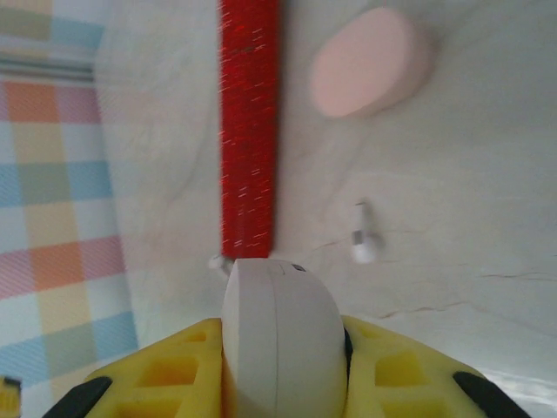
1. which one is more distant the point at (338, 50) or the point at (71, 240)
the point at (71, 240)
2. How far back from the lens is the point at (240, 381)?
0.062 metres
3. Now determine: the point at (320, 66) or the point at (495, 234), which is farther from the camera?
the point at (320, 66)
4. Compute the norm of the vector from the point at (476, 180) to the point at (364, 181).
0.060 metres
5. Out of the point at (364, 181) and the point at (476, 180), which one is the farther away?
the point at (364, 181)
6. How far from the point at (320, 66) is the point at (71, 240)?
0.725 metres
